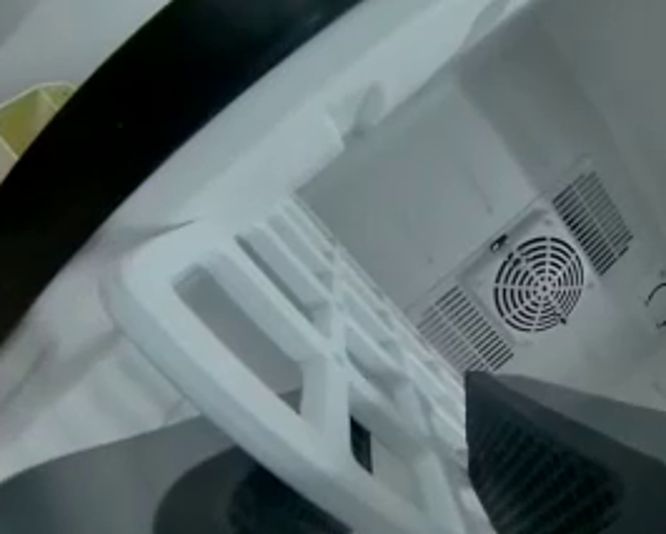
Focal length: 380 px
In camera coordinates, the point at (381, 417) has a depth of 4.1 inches.
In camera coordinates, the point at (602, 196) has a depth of 9.6 inches.
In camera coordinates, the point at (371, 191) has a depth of 10.1 inches.
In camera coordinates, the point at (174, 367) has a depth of 2.4 inches.
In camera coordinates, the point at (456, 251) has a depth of 10.4 inches.
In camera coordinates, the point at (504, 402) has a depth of 3.4 inches.
